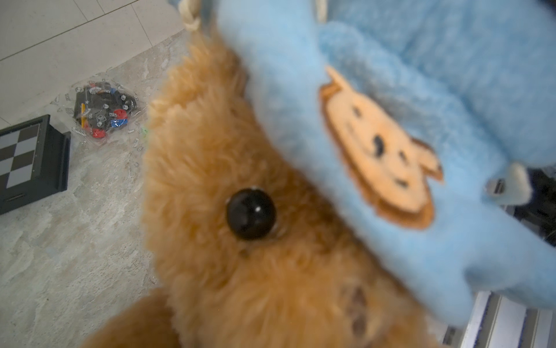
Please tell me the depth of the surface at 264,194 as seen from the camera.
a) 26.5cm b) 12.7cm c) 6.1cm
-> c)
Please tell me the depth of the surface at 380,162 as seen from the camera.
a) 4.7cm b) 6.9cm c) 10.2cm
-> a)
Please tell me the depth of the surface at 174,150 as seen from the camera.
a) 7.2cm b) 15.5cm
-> a)
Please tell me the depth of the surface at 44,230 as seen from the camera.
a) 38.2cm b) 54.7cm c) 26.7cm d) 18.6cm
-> c)
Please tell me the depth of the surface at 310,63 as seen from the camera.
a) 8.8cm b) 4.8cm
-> b)
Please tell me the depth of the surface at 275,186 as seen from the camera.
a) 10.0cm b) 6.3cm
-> b)
